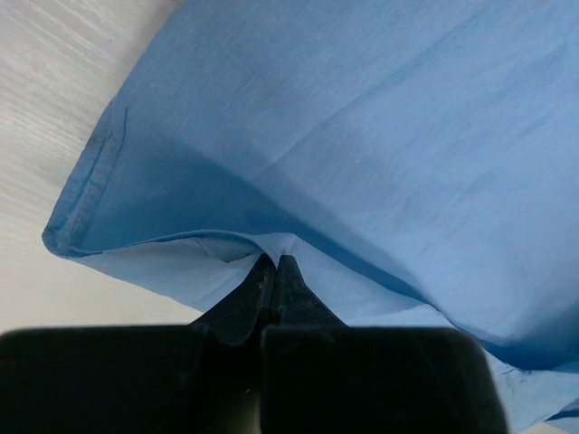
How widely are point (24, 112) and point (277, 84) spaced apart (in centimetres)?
10.2

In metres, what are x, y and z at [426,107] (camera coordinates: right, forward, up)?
(0.070, 0.184, 0.060)

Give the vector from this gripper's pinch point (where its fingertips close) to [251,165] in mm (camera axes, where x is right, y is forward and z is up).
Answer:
(-14, 26, 44)

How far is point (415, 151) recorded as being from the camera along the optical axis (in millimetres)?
197

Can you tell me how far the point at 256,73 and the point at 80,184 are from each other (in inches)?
3.66

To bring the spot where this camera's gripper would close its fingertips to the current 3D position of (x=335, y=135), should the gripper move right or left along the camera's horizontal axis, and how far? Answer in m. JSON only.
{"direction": "right", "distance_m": 0.028}

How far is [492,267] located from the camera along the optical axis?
0.904 ft

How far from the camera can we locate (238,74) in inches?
5.93

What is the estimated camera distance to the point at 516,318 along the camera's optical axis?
328 millimetres

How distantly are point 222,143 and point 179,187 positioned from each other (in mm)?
30

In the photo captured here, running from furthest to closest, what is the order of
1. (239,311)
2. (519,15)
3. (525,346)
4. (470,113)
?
(525,346) → (470,113) → (519,15) → (239,311)

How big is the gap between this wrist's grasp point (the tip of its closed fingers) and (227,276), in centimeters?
6.0

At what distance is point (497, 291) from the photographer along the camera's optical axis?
297mm

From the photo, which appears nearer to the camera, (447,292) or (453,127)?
(453,127)

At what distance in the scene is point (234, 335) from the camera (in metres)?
0.067

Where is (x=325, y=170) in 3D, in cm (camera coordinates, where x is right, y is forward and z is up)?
(1.8, 18.8, 2.7)

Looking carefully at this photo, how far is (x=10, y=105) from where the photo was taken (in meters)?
0.136

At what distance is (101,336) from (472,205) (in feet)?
0.798

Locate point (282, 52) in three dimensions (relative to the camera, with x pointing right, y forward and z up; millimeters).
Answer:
(-4, 150, 72)

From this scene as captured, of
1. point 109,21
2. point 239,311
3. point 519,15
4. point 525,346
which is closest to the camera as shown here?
point 239,311

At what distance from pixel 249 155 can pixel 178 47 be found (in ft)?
0.181

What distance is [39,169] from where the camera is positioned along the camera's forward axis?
151 millimetres

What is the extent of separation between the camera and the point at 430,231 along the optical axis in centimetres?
23.1

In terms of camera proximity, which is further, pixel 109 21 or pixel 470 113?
pixel 470 113

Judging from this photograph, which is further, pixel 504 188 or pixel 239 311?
pixel 504 188

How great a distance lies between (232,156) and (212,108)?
0.025 meters

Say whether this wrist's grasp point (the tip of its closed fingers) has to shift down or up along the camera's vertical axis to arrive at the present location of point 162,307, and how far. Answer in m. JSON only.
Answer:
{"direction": "down", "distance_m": 0.036}
